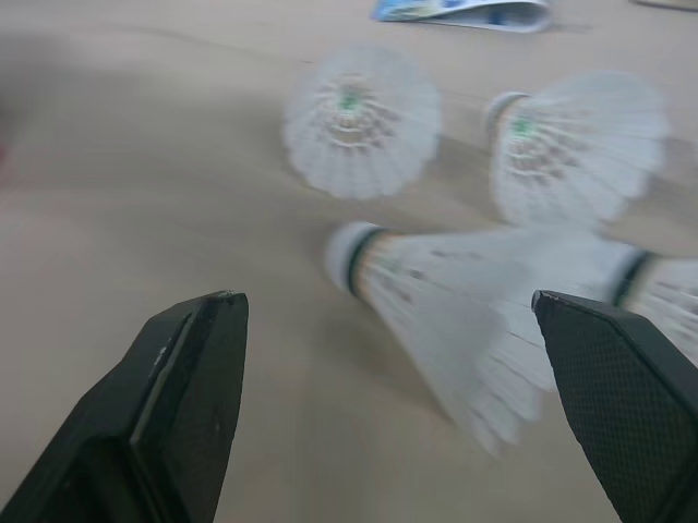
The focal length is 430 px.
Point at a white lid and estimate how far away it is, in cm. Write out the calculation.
Location: (347, 236)
Edge pixels: (330, 279), (360, 222)
Size in pixels = sqrt((360 - 330)**2 + (279 - 222)**2) = 64 px
True size ~ 2.5 cm
Depth = focal length * true size / size in pixels = 430 * 2.5 / 64 = 16.8 cm
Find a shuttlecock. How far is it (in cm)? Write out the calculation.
Location: (362, 125)
Edge pixels: (316, 186), (415, 65)
Size in pixels = sqrt((415 - 316)**2 + (186 - 65)**2) = 156 px
True size ~ 7.5 cm
Depth = focal length * true size / size in pixels = 430 * 7.5 / 156 = 20.7 cm
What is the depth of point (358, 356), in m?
0.14
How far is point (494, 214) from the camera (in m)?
0.19
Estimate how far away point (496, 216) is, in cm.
19.2
